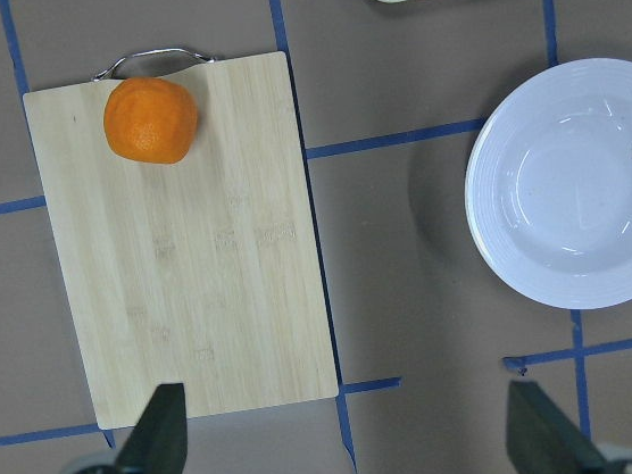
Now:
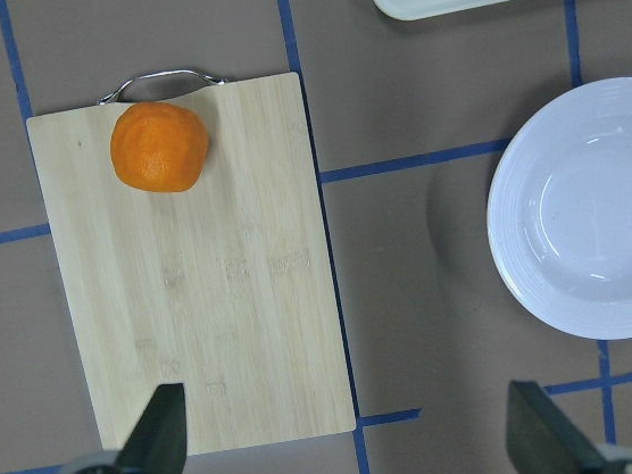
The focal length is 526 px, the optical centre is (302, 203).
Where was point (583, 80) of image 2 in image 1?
[559, 60]
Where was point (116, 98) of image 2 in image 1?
[110, 75]
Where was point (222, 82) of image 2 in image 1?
[212, 60]
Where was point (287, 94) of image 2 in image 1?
[274, 73]
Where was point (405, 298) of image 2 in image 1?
[386, 270]
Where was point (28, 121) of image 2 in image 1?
[25, 96]
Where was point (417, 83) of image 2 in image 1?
[400, 63]
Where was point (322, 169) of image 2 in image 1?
[308, 146]
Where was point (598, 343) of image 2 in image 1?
[571, 314]
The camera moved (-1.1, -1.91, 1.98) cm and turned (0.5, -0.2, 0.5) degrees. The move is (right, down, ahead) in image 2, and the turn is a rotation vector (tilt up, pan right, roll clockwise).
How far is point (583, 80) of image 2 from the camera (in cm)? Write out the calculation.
Match in image 1: (559, 60)
Lens distortion: small
With the camera's turn undone = (559, 60) rotated by (-0.5, 0.2, -0.5) degrees = (559, 62)
Disparity in x = 559 - 583 = -24 px
Pixels from centre = 559 - 302 = 257 px
Depth = (focal length * move right - pixels from centre * move ahead) / disparity = (526 * (-1.1) - 257 * 1.98) / (-24) = (-578.6 - 508.86) / (-24) = -1087.46 / (-24) = 45.3 cm
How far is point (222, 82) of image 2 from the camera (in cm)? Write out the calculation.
Match in image 1: (212, 60)
Lens distortion: small
With the camera's turn undone = (212, 60) rotated by (-0.5, 0.2, -0.5) degrees = (213, 66)
Disparity in y = 66 - 82 = -16 px
Pixels from centre = 66 - 203 = -137 px
Depth = (focal length * move down - pixels from centre * move ahead) / disparity = (526 * (-1.91) - (-137) * 1.98) / (-16) = (-1004.66 - (-271.26)) / (-16) = -733.4 / (-16) = 45.8 cm
